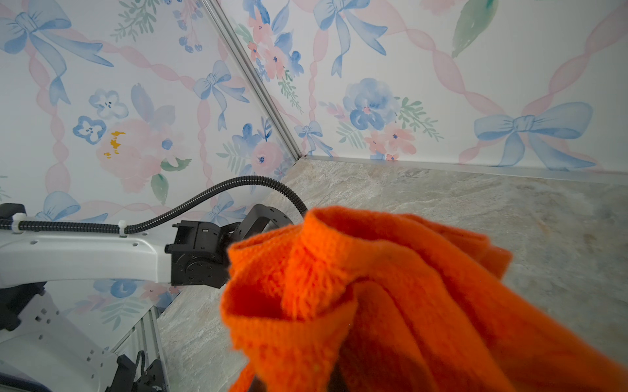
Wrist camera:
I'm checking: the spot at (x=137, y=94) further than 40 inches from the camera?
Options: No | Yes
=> No
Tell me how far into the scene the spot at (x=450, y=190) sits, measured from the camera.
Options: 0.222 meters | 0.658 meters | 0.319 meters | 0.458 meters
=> 0.458 meters
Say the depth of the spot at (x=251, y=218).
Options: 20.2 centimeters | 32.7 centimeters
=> 32.7 centimeters
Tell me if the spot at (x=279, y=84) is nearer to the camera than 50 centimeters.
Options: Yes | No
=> No
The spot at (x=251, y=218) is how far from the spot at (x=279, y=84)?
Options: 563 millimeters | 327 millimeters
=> 563 millimeters
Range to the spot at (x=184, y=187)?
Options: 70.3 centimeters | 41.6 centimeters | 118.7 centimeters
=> 70.3 centimeters
